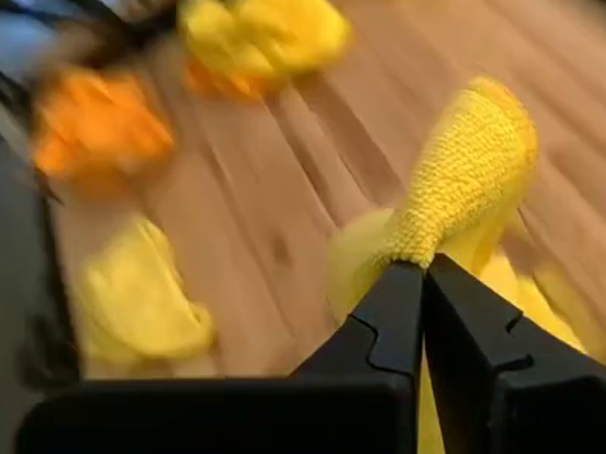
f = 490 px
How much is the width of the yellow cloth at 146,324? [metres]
0.116

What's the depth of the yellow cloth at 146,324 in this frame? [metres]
0.509

